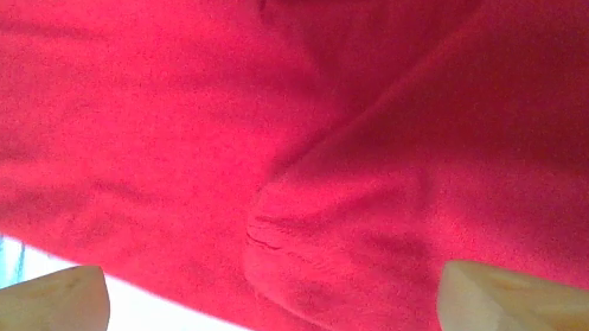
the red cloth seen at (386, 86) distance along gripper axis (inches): 3
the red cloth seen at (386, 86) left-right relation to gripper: right
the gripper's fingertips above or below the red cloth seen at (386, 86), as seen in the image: below
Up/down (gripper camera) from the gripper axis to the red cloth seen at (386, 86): up
